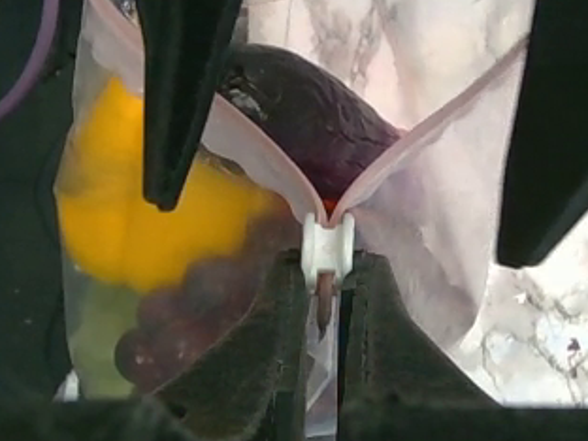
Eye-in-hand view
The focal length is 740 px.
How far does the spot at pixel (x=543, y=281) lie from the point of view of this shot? Somewhere near 47.5 cm.
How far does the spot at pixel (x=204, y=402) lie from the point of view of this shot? Somewhere near 7.9 cm.
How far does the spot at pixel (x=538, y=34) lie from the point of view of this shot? Somewhere near 15.4 cm.
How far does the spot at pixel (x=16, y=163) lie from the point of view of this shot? Somewhere near 45.9 cm.
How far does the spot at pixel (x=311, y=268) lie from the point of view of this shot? Somewhere near 13.2 cm.
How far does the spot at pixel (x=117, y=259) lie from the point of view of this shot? Somewhere near 25.4 cm.
